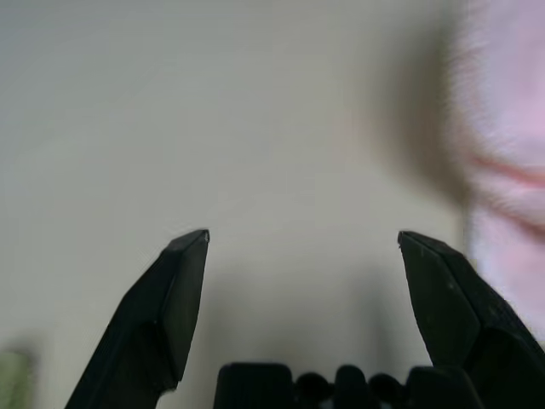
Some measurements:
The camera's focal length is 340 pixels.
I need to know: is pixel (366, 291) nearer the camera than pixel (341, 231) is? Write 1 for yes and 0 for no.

1

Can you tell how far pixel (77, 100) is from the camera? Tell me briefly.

Approximately 35.1 centimetres.

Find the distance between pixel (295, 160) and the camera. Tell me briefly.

Roughly 25.2 centimetres.

